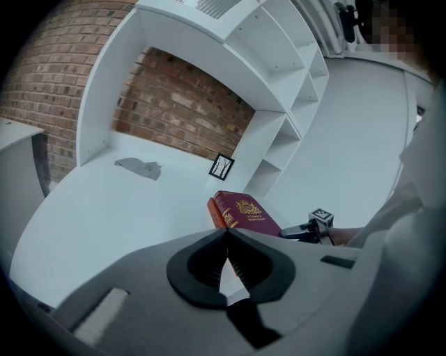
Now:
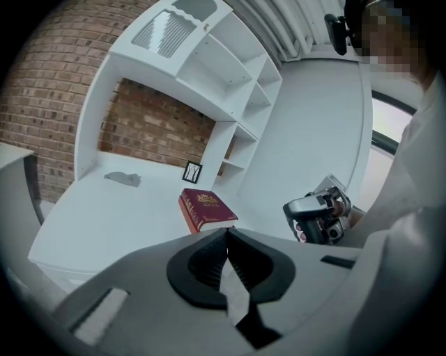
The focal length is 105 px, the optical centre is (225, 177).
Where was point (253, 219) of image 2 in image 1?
hidden
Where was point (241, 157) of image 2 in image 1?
[279, 156]
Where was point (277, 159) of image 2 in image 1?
[314, 164]
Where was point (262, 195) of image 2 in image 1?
[291, 202]
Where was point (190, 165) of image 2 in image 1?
[220, 158]
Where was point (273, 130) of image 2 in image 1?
[313, 130]
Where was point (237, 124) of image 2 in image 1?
[286, 116]
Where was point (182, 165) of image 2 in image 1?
[211, 157]
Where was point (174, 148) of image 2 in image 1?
[203, 136]
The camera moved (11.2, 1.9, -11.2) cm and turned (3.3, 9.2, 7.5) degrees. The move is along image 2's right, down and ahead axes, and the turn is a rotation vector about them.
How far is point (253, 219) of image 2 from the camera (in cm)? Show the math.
Same point in image 1: hidden, so can't triangulate
Depth by eye ≈ 60.0 cm
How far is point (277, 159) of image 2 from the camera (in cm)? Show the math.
Same point in image 1: (314, 164)
Lens distortion: too large to triangulate
Depth by eye ≈ 99.3 cm
